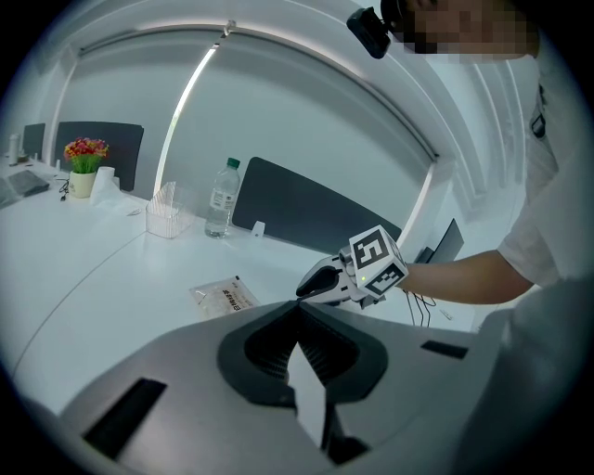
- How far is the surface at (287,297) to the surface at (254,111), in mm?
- My estimate is 801mm.
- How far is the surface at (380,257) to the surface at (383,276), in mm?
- My estimate is 27mm.
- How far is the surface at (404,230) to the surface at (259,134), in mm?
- My estimate is 1282mm.
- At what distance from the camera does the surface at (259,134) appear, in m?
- Somewhere near 0.595m.
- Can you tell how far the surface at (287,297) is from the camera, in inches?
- Approximately 11.0in.
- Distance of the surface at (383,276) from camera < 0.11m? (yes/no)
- No.
